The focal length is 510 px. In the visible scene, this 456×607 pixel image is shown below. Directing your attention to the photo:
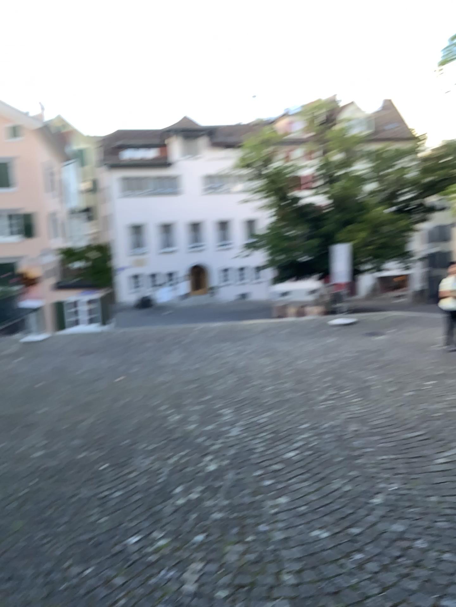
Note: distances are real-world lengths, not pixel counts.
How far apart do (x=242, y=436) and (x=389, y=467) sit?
133 cm

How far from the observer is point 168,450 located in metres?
4.08

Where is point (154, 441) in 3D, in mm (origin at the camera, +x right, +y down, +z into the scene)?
(-620, 1234, 4348)

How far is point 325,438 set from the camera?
413cm

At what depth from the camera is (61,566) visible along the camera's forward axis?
8.05 feet

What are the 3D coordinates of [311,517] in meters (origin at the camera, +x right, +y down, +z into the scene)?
(0.46, 1.20, 2.77)

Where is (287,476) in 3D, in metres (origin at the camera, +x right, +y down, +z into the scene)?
(0.40, 1.19, 3.37)

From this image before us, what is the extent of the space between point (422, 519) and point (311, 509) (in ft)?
1.92

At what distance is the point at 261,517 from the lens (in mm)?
2803

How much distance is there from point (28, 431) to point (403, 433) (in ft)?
11.3

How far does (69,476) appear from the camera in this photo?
12.0ft

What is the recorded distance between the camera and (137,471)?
3.65m

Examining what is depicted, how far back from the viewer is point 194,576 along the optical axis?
227 cm

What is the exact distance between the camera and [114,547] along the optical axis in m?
2.60

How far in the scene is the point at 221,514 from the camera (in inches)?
113
